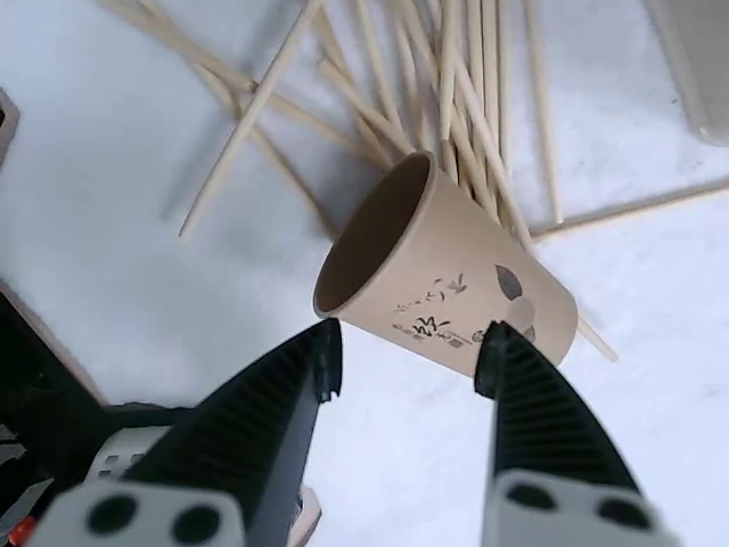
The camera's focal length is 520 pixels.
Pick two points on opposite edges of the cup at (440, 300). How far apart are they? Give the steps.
Physical size ≈ 5.7 cm
Opposite edges: (398, 343), (507, 233)
Size in pixels = sqrt((507 - 398)^2 + (343 - 233)^2) = 155 px
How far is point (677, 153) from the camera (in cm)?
24.3
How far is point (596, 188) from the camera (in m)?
0.244
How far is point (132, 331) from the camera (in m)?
0.238
